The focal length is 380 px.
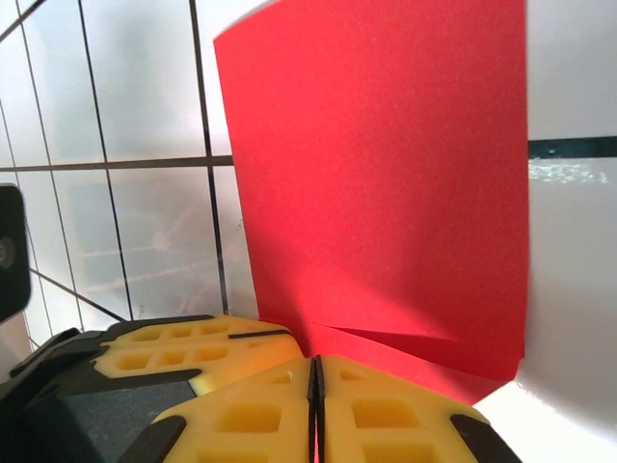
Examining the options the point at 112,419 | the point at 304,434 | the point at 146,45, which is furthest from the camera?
the point at 146,45

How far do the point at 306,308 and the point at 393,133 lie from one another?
6.7 centimetres

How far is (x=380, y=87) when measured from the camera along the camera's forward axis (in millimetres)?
100

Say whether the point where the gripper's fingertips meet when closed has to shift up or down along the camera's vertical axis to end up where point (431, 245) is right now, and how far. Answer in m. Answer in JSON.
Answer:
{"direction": "up", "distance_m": 0.032}

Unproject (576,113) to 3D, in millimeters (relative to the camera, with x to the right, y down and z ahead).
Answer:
(53, -24, 74)

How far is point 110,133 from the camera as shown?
20.7cm

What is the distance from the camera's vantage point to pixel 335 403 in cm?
6.7

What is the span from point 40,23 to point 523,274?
0.997 feet

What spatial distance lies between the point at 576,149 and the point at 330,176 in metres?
0.062

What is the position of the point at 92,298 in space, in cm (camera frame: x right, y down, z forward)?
(-16.0, 4.7, 28.0)

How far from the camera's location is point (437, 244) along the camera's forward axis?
0.098 meters

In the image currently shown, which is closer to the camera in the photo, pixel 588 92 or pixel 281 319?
pixel 588 92

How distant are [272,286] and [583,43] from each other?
4.45 inches

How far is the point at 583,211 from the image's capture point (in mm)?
77

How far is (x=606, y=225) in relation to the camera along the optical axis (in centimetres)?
7.5

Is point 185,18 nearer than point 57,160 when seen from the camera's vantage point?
Yes

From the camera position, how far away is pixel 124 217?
0.708ft

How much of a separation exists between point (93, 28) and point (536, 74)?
0.689 ft

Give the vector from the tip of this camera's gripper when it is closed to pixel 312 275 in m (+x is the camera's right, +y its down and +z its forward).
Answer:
(0.000, -0.021, 0.036)

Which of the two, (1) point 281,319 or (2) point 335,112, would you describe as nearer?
(2) point 335,112

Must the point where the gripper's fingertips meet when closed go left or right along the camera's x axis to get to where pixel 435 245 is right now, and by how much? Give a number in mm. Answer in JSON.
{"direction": "right", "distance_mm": 31}

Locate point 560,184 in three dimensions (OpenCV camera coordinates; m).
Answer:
(0.052, -0.011, 0.078)

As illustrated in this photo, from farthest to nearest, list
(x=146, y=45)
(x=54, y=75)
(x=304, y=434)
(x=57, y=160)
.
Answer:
1. (x=57, y=160)
2. (x=54, y=75)
3. (x=146, y=45)
4. (x=304, y=434)

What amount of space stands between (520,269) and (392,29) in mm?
66

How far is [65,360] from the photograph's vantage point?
0.411ft

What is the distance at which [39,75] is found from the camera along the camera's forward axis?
10.20 inches

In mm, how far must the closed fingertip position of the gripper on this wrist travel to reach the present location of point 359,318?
32
